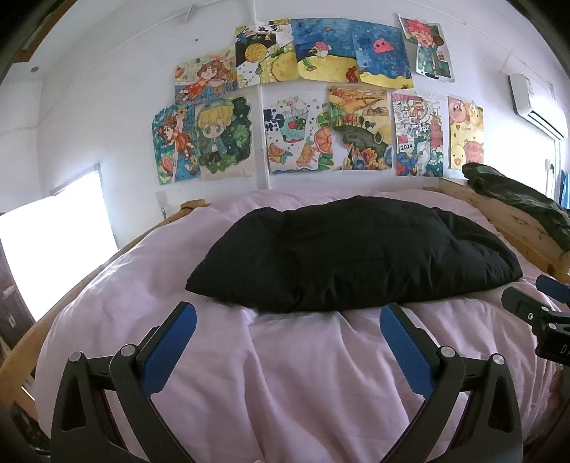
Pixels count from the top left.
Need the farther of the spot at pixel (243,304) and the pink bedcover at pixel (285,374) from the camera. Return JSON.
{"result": "spot at pixel (243,304)"}

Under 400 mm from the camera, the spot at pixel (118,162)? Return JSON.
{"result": false}

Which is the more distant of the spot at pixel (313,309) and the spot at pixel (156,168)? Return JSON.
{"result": "spot at pixel (156,168)"}

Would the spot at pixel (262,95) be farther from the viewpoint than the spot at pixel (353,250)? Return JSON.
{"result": true}

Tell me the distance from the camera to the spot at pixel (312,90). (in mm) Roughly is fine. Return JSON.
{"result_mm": 709}

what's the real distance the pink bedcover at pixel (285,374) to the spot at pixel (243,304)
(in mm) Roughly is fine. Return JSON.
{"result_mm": 107}

